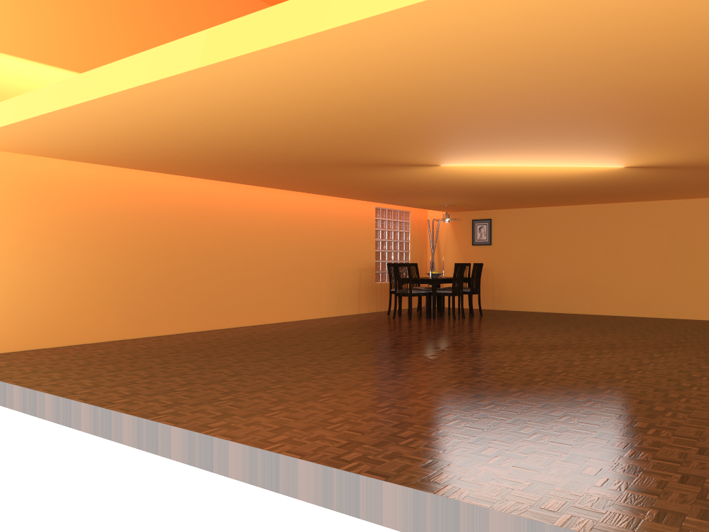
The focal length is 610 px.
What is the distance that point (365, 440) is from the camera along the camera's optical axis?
277 cm

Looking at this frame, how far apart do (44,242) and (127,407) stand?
3.03 m

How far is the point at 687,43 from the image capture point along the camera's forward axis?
2.55 metres

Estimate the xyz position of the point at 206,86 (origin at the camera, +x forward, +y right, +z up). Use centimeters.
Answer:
(318, -77, 93)

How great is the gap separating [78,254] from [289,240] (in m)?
2.99

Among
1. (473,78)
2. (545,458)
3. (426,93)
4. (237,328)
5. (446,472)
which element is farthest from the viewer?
(237,328)

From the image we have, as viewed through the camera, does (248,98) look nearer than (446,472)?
No

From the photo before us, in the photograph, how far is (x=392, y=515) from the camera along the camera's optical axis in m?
2.23

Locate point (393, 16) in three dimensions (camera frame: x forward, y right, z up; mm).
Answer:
(2284, 146, 926)

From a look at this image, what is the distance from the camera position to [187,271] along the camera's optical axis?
7.04 meters

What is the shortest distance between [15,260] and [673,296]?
8366mm

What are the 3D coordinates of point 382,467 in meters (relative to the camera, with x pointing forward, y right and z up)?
(2.40, 0.11, -0.79)

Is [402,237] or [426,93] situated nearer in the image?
[426,93]

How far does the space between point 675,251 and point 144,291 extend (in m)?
7.26

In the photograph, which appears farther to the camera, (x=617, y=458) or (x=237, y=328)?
(x=237, y=328)

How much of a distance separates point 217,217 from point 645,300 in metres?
6.30

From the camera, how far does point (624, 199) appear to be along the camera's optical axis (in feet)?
29.1

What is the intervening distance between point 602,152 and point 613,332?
277 centimetres

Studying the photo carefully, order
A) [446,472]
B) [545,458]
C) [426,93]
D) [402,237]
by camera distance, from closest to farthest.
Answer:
1. [446,472]
2. [545,458]
3. [426,93]
4. [402,237]

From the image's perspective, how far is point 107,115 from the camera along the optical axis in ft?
12.5

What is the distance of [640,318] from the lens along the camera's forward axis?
881 cm

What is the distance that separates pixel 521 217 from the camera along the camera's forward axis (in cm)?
1025

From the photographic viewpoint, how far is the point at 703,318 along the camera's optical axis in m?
8.63
